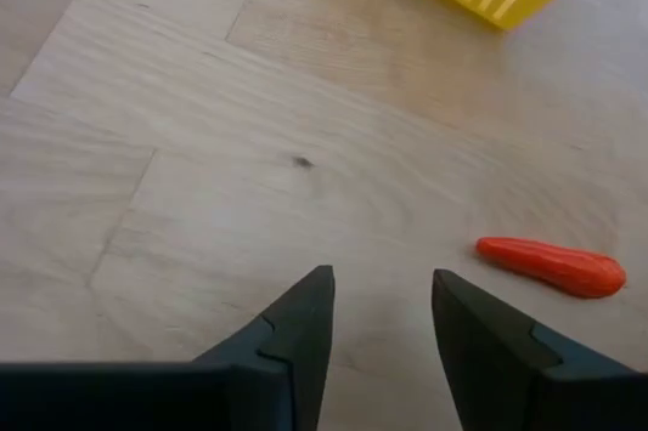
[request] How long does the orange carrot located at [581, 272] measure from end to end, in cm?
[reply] Approx. 5.3 centimeters
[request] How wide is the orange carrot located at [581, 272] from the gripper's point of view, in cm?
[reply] Approx. 1.3 centimeters
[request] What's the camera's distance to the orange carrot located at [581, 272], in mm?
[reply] Approx. 136 millimeters
